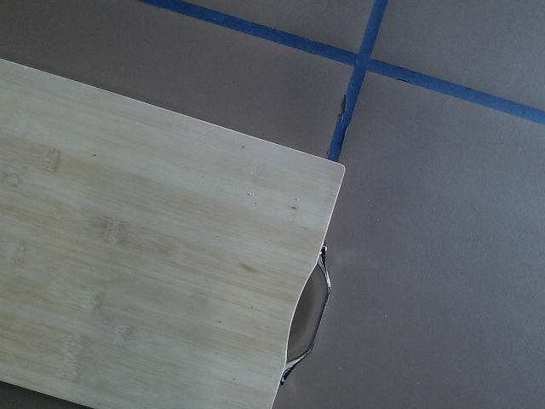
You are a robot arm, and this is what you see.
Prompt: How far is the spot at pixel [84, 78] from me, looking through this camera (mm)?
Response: 317 mm

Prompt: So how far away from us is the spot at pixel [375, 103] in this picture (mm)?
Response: 321 mm

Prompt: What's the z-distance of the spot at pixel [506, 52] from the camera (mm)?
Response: 322 mm

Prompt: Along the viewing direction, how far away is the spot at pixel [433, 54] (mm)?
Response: 321 mm

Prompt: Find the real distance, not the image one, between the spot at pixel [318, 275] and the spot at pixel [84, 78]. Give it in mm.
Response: 247 mm

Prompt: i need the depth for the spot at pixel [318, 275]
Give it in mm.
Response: 321 mm

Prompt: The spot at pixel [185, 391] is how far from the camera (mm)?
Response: 313 mm

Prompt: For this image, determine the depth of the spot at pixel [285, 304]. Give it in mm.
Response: 312 mm

